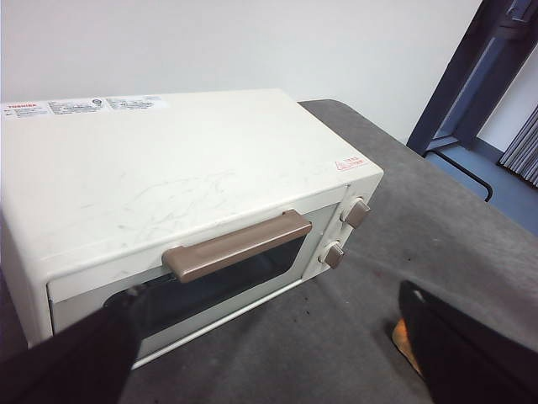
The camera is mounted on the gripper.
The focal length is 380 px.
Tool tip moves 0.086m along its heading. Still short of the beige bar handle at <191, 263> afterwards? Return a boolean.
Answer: True
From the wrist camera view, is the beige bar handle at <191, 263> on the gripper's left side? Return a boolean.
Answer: True
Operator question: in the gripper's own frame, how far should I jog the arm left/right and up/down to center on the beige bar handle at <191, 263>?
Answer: 0.062m to the left, 0.068m down
